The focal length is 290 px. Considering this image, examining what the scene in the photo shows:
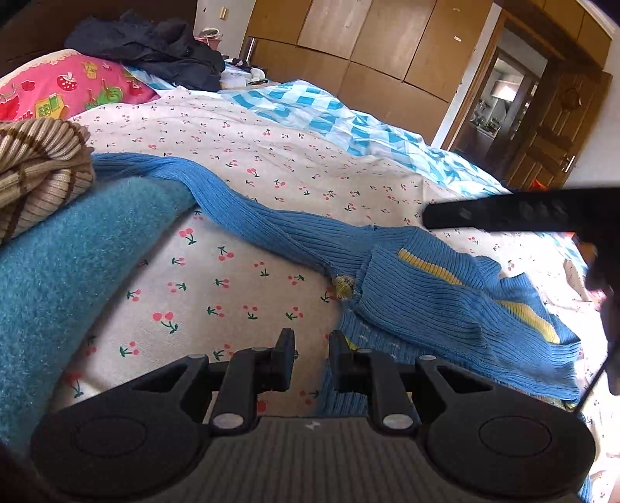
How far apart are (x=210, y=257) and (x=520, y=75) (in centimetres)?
492.7

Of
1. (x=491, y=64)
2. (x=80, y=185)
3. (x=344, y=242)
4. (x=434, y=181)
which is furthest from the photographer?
(x=491, y=64)

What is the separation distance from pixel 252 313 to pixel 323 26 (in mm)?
2279

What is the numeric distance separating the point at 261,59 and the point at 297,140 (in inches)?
75.76

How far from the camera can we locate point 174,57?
0.52m

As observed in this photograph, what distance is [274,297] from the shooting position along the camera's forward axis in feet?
0.71

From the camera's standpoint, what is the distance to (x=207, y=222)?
24.9cm

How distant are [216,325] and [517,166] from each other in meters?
3.25

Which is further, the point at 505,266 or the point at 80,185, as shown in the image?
the point at 505,266

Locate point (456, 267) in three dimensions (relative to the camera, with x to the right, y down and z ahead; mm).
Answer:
(169, -2, 310)

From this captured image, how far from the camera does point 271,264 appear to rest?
24.2 cm

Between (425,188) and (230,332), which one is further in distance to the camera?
(425,188)

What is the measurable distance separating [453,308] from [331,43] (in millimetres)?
2209

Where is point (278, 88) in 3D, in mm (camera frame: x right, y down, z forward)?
(-129, -687, 940)

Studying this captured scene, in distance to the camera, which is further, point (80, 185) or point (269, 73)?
point (269, 73)

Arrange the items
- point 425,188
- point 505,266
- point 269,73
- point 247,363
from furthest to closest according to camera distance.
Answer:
point 269,73, point 425,188, point 505,266, point 247,363

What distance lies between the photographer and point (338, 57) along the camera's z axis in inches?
67.45

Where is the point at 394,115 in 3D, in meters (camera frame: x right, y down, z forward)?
(0.633, -1.190, 1.946)

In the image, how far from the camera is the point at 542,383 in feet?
0.69

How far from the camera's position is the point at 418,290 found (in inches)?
10.02

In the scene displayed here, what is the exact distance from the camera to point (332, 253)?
0.863ft

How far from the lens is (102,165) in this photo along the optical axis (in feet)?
0.75

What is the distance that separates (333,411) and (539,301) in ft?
1.12
